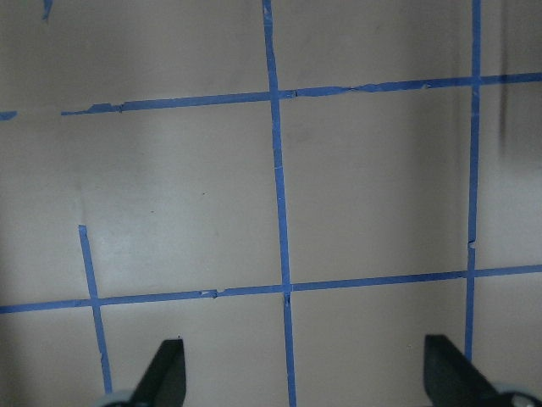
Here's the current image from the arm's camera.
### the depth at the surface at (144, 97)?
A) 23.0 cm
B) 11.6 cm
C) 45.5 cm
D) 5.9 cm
C) 45.5 cm

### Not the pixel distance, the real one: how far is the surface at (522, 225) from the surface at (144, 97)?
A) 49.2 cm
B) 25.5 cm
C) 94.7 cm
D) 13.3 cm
A) 49.2 cm

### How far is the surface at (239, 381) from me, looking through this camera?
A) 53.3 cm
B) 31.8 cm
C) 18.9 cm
A) 53.3 cm

